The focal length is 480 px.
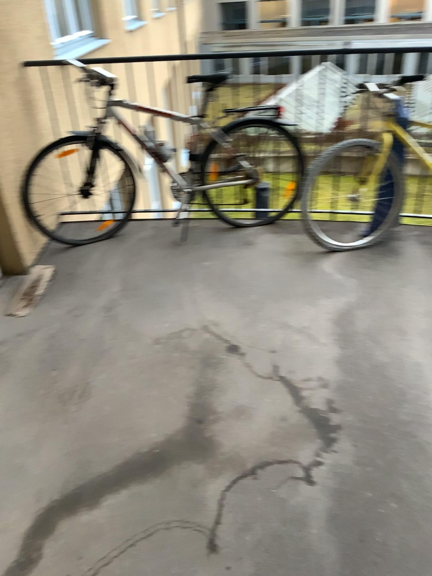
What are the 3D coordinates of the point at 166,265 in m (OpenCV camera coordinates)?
(-0.28, -0.09, 2.76)

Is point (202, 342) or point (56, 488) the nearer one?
point (56, 488)

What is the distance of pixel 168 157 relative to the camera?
290 centimetres

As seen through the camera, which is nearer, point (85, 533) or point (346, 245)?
point (85, 533)

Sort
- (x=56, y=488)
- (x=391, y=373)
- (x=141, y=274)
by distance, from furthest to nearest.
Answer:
1. (x=141, y=274)
2. (x=391, y=373)
3. (x=56, y=488)

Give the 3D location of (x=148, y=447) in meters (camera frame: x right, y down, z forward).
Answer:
(-0.23, 0.58, 1.67)

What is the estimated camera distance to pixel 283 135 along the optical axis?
9.65 feet

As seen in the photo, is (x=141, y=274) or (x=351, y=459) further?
(x=141, y=274)

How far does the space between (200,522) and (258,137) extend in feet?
7.30

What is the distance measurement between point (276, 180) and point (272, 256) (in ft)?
1.83

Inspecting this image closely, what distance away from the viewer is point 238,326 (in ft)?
7.33

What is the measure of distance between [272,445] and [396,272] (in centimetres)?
135

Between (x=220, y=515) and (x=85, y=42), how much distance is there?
3.17 m

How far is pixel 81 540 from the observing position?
4.59ft

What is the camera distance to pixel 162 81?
9.71ft

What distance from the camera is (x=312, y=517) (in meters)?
1.42

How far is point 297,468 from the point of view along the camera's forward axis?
61.5 inches

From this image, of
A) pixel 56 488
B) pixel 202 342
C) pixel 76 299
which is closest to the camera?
pixel 56 488

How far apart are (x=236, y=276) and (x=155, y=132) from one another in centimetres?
104

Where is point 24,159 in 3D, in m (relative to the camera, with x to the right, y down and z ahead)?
(-1.08, -0.69, 2.71)

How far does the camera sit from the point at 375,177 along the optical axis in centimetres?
272

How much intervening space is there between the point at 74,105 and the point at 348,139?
1.98m

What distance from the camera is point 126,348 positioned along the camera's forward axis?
2141 millimetres
